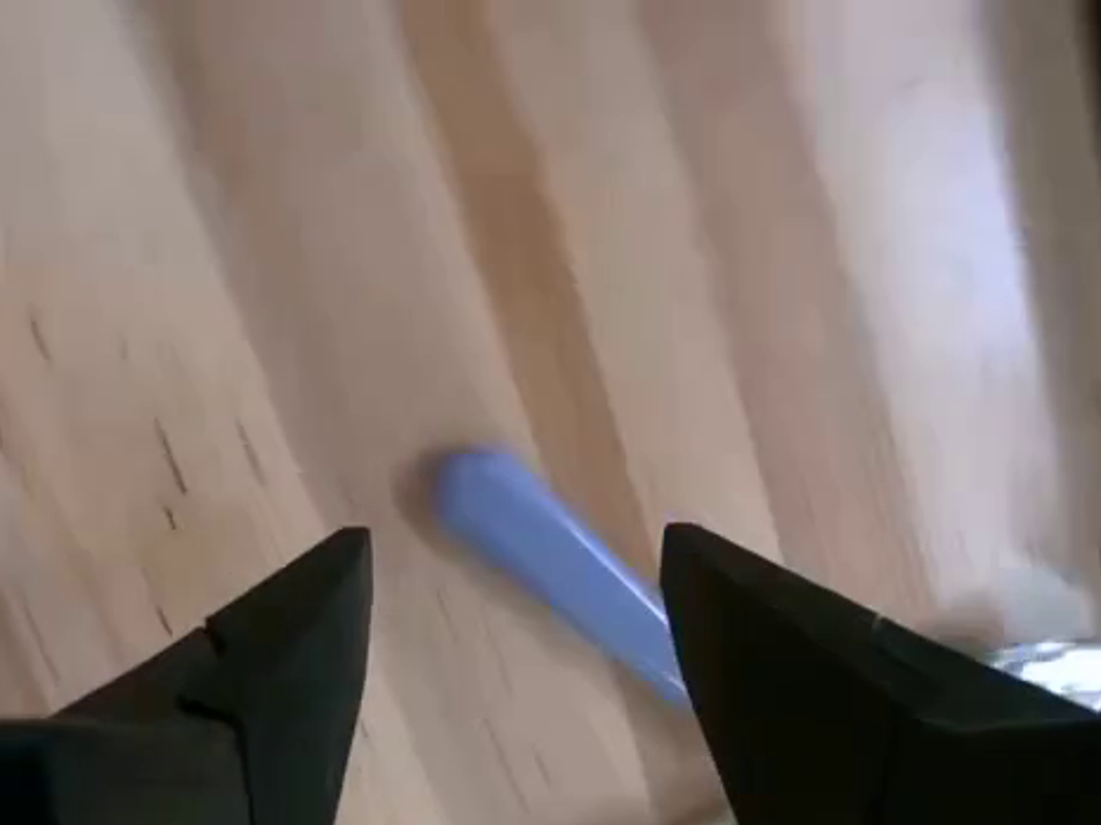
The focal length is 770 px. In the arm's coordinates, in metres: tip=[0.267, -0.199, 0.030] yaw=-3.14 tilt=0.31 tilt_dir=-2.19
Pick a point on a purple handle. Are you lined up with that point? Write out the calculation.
Purple handle: at (554, 575)
Where the gripper would land: (463, 498)
Gap right in the image ~ 0.020 m
Gap up in the image ~ -0.018 m
Image right, in the arm's axes = (cos(yaw), sin(yaw)) = (cos(-3.14), sin(-3.14)) = (-1.000, -0.002)
Image up, in the arm's axes = (-sin(yaw), cos(yaw)) = (0.002, -1.000)
Move = gap right * image right + gap up * image up = 0.020 * (-1.000, -0.002) + (-0.018) * (0.002, -1.000) = (-0.020, 0.018) m
Goal = tip + move = (0.267, -0.199) + (-0.020, 0.018) = (0.247, -0.181) m
Length of the move = sqrt((-0.020)**2 + 0.018**2) = 0.027 m
Lined up (within 0.02 m)? 0.027 >= 0.02, so no
